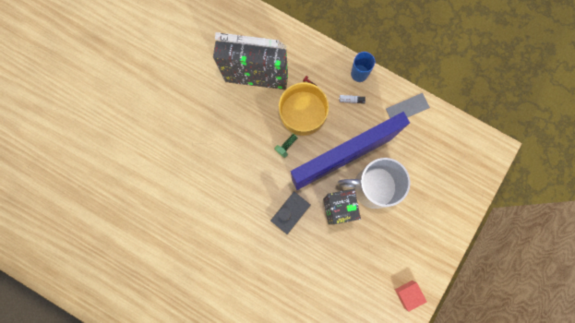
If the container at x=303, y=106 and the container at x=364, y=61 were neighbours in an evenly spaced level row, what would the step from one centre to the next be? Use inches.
5.4

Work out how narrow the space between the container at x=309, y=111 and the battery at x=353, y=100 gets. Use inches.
1.1

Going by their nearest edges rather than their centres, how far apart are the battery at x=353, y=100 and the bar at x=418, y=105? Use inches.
1.7

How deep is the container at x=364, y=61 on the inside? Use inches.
2.6

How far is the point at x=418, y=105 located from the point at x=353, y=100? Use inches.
5.1

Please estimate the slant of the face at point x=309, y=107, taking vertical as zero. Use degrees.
90

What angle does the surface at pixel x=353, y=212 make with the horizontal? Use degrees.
0

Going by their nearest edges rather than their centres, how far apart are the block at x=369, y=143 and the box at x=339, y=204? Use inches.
1.5

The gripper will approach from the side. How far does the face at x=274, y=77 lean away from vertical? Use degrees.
0

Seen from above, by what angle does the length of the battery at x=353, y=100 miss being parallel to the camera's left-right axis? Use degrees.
4

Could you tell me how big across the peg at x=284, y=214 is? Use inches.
0.8

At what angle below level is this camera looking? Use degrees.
82

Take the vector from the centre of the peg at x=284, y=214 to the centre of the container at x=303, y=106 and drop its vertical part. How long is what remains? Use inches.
8.0

